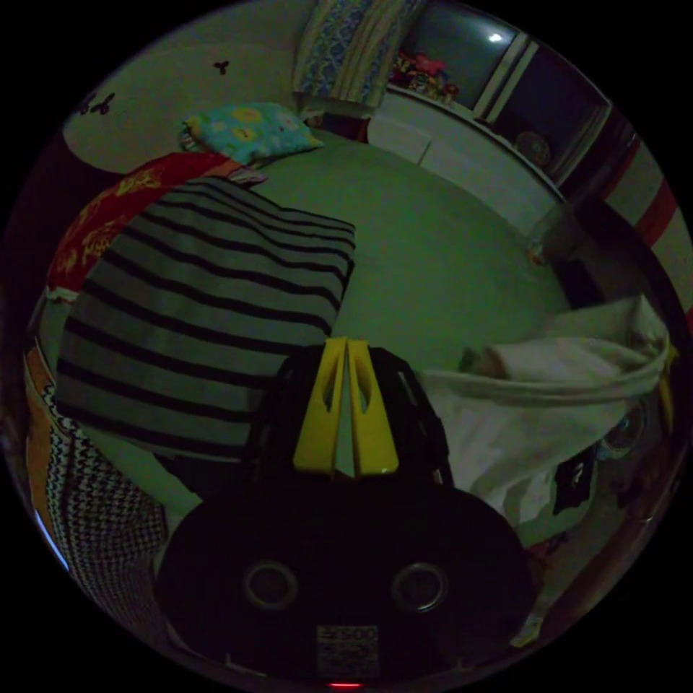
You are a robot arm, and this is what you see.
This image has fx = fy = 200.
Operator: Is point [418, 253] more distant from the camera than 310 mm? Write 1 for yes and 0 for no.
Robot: 1
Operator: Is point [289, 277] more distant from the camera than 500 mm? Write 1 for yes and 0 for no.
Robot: 0
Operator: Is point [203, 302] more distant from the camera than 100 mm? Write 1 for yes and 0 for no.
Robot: 1
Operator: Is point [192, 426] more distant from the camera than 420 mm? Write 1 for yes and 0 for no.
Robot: 0
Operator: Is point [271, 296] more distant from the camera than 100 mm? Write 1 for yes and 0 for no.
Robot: 1
